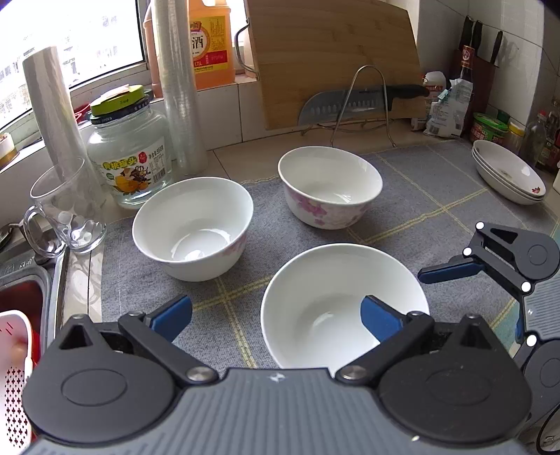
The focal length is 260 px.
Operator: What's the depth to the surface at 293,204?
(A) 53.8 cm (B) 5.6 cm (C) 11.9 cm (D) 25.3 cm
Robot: D
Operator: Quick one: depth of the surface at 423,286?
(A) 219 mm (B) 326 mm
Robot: A
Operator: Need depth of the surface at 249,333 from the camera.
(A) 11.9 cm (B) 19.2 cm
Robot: B
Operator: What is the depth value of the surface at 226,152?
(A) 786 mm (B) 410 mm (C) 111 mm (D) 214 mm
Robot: B
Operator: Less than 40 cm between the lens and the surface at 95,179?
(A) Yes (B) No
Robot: A
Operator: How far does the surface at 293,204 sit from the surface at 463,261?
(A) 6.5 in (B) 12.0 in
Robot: A
